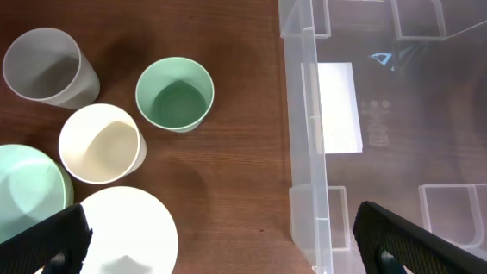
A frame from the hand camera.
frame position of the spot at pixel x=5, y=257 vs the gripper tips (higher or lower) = lower
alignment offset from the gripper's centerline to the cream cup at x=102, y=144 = left 150 mm, down 105 mm
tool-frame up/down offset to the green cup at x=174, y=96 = down 61 mm
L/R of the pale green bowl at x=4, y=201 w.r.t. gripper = left
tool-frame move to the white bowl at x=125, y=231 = left 117 mm, down 189 mm, forward 165 mm
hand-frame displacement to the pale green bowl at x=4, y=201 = left 258 mm, down 157 mm, forward 178 mm
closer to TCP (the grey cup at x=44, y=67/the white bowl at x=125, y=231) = the white bowl
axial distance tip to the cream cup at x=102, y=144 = 222 mm
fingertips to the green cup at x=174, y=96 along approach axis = 270 mm
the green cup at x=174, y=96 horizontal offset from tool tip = left 66 mm
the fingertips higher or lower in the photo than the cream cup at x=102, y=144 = lower
